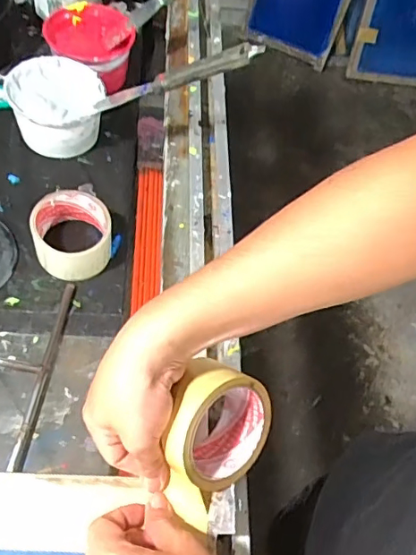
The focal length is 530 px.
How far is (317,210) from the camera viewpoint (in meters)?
0.334

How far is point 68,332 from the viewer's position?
1.792 ft

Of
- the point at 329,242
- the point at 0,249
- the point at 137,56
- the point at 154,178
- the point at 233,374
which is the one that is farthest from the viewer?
the point at 154,178

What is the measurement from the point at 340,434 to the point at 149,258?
0.796 m

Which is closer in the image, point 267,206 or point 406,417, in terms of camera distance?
point 406,417

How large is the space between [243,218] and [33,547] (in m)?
1.253

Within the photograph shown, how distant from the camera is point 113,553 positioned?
34.3 centimetres

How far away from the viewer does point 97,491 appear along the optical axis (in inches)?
16.53

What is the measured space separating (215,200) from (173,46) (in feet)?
0.994

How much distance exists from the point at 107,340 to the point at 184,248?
0.145m

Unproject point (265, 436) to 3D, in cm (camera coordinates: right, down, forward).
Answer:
(4.8, 13.4, 44.3)

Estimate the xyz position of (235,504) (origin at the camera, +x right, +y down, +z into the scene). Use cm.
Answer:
(2.2, 18.4, 42.4)

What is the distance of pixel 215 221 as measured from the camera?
64.5 centimetres

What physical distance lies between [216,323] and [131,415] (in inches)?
3.58

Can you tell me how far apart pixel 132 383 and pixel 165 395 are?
2.7cm

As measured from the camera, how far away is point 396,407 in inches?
57.32

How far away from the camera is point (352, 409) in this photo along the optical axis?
144.0 cm

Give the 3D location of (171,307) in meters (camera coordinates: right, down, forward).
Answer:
(-0.025, 0.020, 0.353)

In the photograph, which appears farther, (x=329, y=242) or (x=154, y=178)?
(x=154, y=178)

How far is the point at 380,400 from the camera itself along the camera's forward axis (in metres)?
1.456

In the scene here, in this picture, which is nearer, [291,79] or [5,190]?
[5,190]

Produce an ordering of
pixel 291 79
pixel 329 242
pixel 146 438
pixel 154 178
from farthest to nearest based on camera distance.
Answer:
pixel 291 79 > pixel 154 178 > pixel 146 438 > pixel 329 242

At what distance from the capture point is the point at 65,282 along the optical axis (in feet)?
1.877
